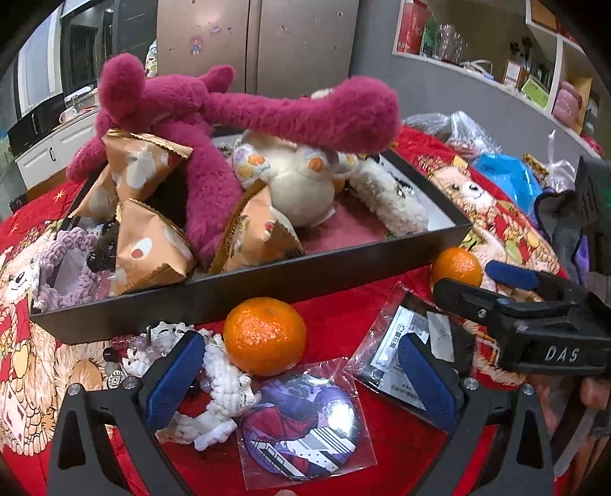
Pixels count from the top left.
What's the range from the camera to the fuzzy magenta plush toy? A rough figure will do. -> around 10 cm
Please report the distance between the lens and the mandarin located at [264, 331]. A rough figure will do. -> around 9 cm
To grasp the mandarin located at [264, 331], what opening width is needed? A rough figure will do. -> around 4 cm
